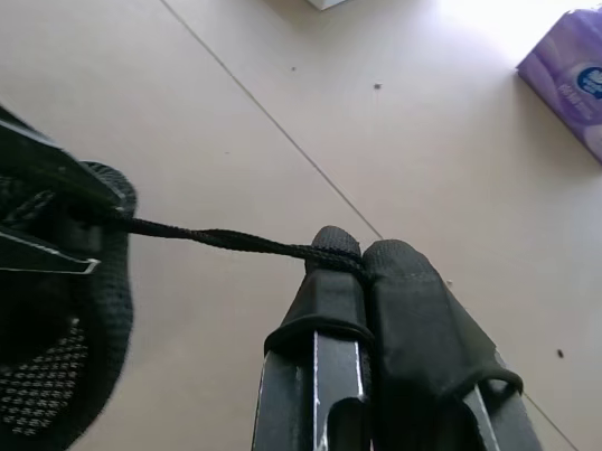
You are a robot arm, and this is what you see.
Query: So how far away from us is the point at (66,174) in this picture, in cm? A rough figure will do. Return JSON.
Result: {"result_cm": 10}
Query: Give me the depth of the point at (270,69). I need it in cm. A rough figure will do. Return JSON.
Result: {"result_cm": 28}
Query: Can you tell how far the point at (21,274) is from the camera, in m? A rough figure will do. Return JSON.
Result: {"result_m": 0.10}
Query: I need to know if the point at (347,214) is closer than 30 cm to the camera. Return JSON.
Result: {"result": true}
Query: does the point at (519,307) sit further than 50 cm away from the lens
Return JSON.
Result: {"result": false}
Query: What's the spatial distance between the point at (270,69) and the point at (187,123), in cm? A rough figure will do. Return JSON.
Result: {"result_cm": 7}
